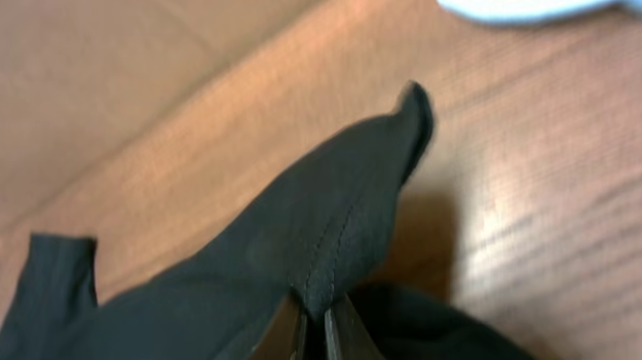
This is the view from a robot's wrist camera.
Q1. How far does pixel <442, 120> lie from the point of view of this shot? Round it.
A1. About 9 in from the camera.

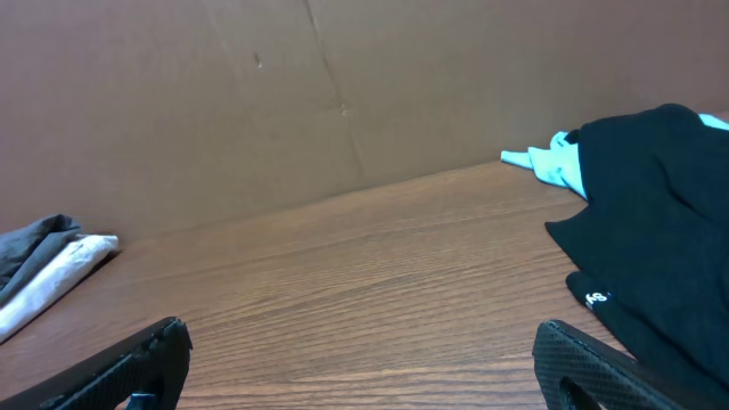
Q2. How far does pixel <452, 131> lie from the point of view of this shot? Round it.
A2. About 23 in from the camera.

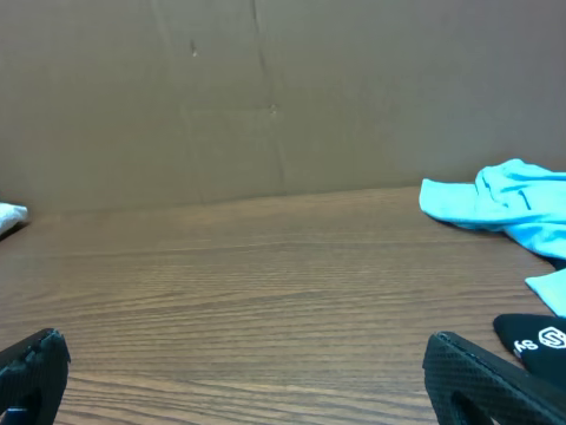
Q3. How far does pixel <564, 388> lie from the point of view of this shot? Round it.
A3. About 11 in from the camera.

